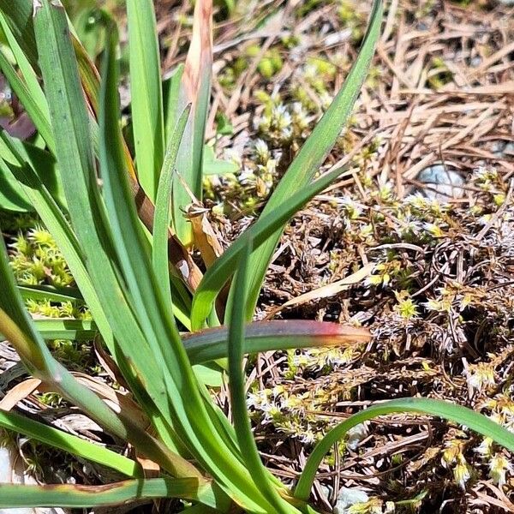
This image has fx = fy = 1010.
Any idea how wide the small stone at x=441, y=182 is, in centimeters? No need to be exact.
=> 1 centimeter
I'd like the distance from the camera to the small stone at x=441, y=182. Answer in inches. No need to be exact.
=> 13 inches
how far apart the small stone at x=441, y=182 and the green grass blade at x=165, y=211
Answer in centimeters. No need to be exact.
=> 12 centimeters
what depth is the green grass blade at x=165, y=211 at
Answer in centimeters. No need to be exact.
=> 26 centimeters
